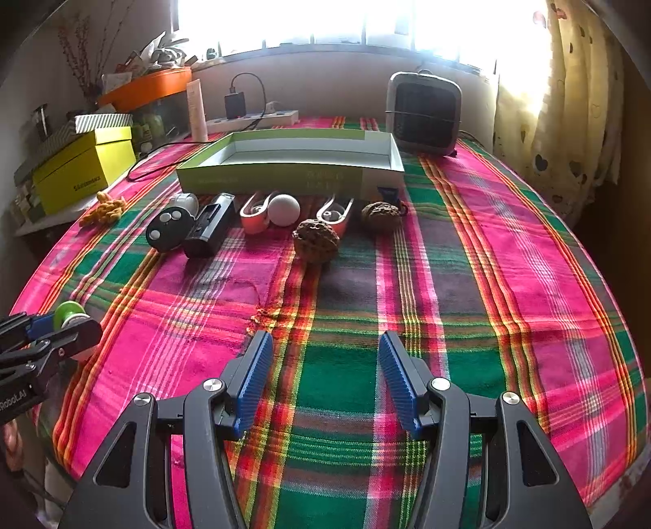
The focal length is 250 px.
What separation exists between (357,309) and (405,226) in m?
0.095

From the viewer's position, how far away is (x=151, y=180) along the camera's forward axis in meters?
0.317

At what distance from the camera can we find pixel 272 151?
1.097 feet

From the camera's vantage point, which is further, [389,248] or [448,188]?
[448,188]

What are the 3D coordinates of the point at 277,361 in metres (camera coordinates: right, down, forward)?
(-0.023, 0.045, 0.119)

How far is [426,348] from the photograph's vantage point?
12.2 centimetres

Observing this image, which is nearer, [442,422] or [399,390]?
[442,422]

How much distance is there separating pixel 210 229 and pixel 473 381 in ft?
0.645

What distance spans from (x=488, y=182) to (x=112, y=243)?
1.580 feet

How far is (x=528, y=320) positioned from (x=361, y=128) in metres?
0.470

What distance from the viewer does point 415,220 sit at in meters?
0.205

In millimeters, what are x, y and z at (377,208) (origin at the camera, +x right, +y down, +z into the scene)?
(40, -48, 179)

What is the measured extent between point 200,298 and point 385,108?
26.40 inches

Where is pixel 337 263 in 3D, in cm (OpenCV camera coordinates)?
(1.0, -0.7, 16.9)

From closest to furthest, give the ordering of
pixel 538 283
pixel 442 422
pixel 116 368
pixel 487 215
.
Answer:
pixel 442 422 < pixel 116 368 < pixel 538 283 < pixel 487 215

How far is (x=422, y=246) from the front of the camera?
18.2 cm

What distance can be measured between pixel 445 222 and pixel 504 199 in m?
0.135

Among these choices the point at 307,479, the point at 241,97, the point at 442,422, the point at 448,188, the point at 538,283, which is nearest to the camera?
the point at 442,422

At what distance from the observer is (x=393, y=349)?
0.098 m

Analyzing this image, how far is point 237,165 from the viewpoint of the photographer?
8.49 inches

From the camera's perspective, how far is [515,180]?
1.022 feet

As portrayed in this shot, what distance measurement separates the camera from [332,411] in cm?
10.1

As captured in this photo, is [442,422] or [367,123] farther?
[367,123]
